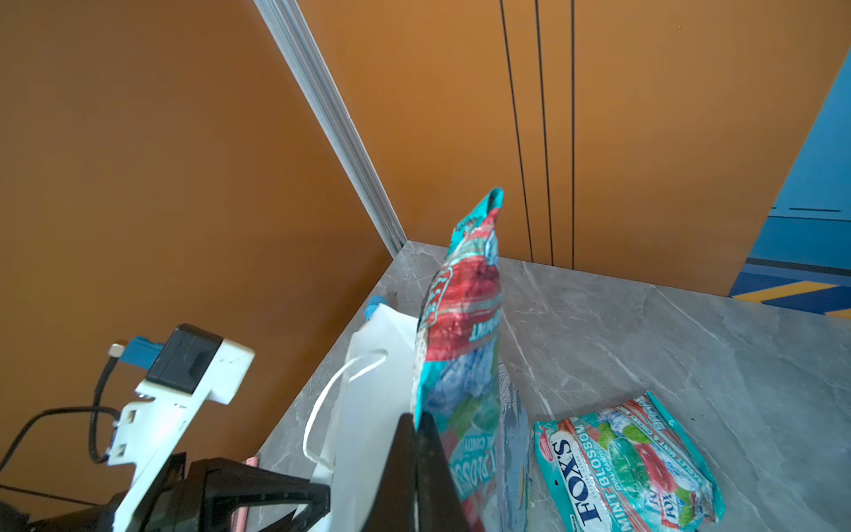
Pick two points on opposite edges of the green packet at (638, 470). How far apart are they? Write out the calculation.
Physical span ≈ 16.3 cm
Opposite edges: (551, 495), (699, 453)
Apparent span = sqrt((699 - 551)^2 + (495 - 453)^2) = 154 px
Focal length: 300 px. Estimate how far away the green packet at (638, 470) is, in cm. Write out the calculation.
Depth = focal length * physical span / apparent span = 300 * 16.3 / 154 = 31.8 cm
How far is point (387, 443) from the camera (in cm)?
27.6
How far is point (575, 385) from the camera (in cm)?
42.9
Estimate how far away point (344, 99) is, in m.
0.565
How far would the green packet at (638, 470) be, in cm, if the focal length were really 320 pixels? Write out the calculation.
Depth = focal length * physical span / apparent span = 320 * 16.3 / 154 = 33.9 cm
